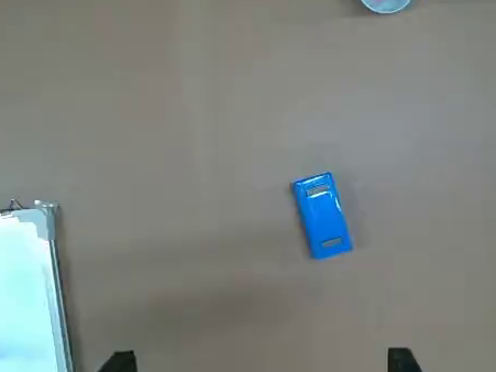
Along the approach vector, what's the offset from the TCP to the eraser?
About 40.6 centimeters along the axis.

I need to line up with the eraser. How far sideways?
Estimate: 5.0 centimeters right.

